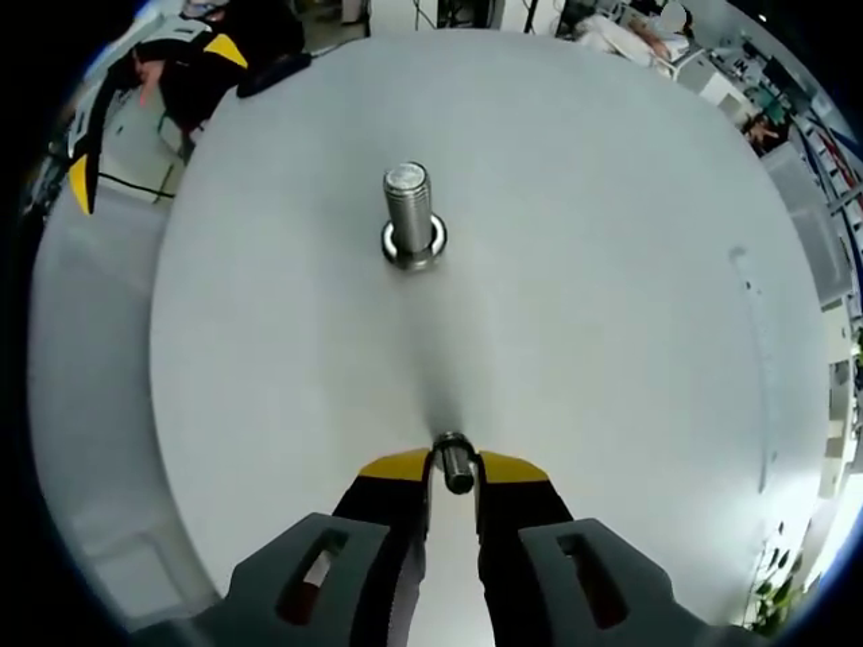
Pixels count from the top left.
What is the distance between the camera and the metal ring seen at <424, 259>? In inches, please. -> 5.7
